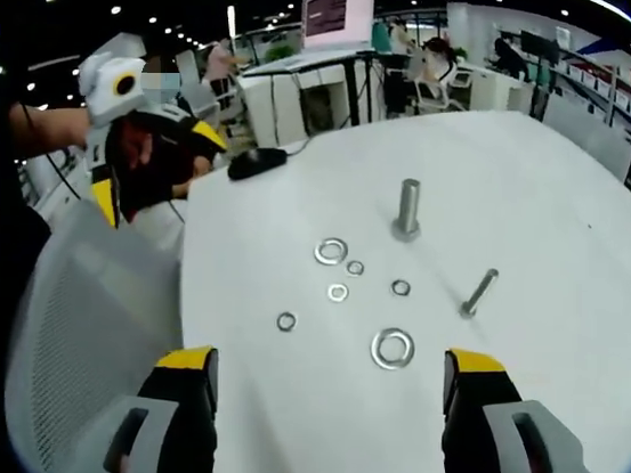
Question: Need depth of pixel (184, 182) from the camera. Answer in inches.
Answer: 32.3 in.

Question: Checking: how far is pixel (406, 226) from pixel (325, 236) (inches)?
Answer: 3.5 in.

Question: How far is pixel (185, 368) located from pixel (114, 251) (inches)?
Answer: 10.2 in.

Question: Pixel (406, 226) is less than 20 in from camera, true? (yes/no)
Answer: Yes.

